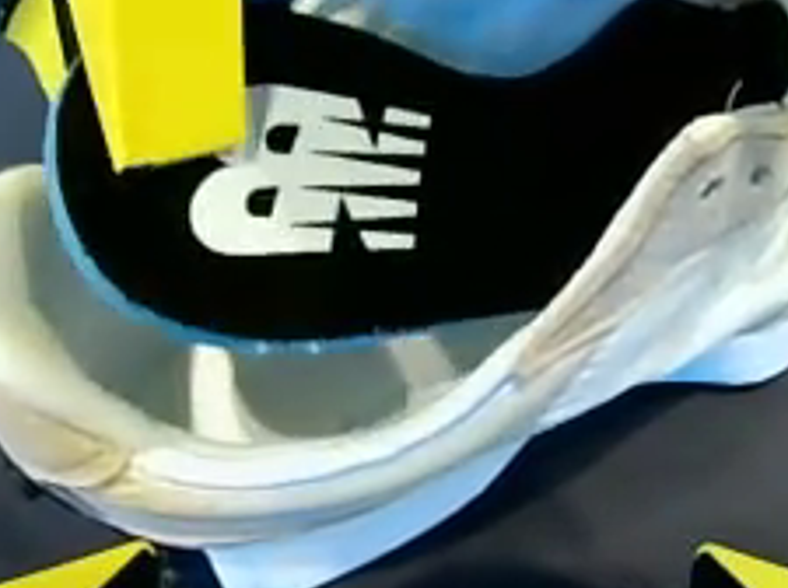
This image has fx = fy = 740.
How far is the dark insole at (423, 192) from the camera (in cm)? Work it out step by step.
Real span ~ 4.7 cm
Edges: (418, 58), (428, 324)
Span in pixels = sqrt((428 - 418)**2 + (324 - 58)**2) = 266 px
Depth = focal length * real span / span in pixels = 740 * 4.7 / 266 = 13.1 cm
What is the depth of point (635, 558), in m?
0.18
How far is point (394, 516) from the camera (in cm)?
17.5
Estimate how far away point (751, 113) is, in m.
0.10
